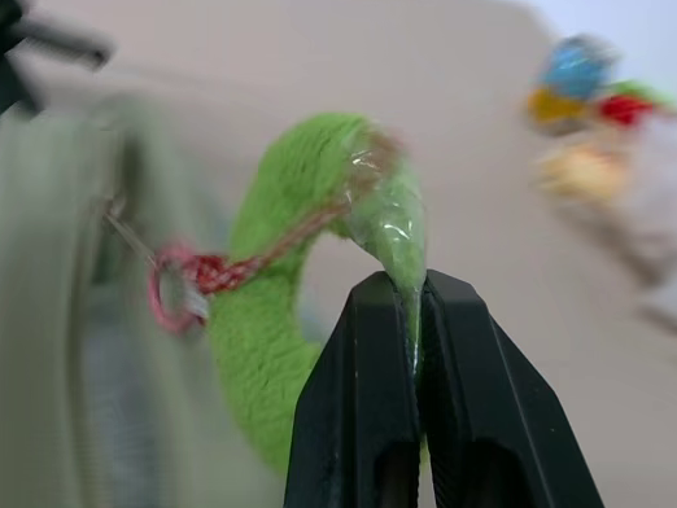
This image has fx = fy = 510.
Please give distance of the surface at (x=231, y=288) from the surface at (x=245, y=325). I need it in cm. 0.9 centimeters
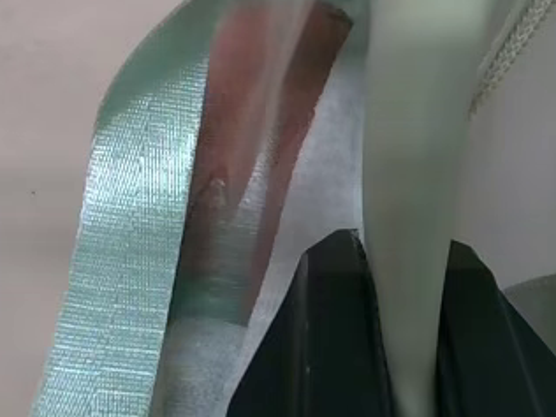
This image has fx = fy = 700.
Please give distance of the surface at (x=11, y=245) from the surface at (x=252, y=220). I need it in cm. 9.7 centimeters
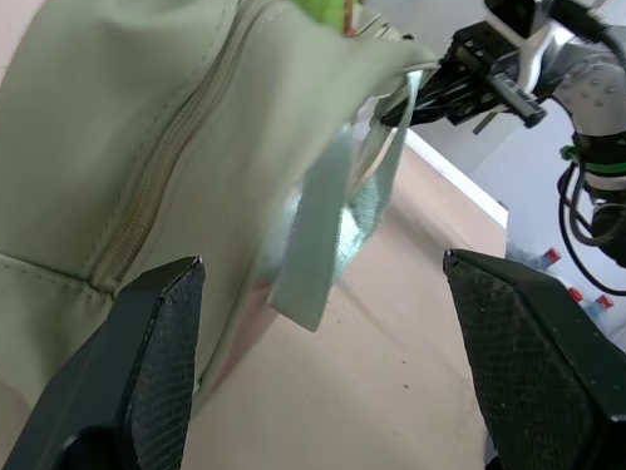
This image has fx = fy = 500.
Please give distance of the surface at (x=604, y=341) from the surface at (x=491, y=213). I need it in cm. 68.0 centimeters
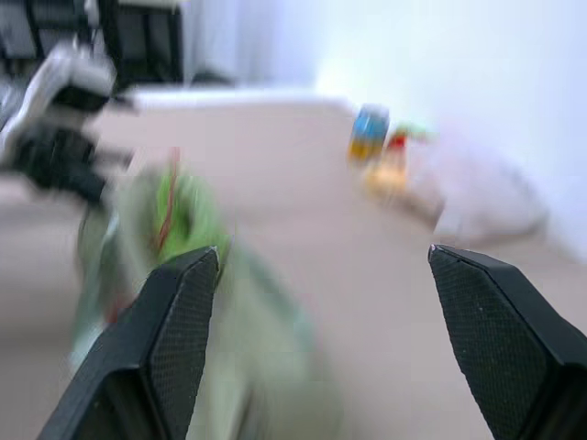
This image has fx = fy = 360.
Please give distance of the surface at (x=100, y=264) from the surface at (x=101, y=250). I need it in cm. 1.0 centimeters
